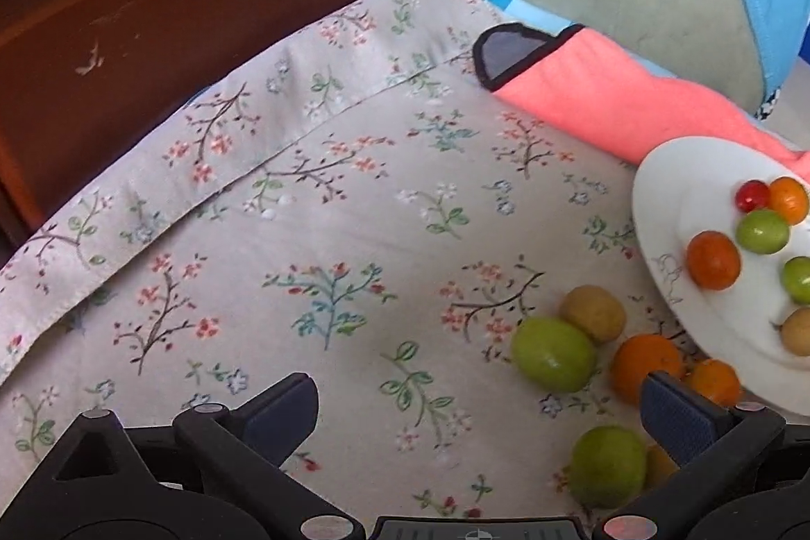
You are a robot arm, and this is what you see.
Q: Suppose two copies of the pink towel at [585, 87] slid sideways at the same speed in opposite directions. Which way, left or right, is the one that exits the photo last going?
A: left
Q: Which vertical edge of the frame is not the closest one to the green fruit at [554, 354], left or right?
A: left
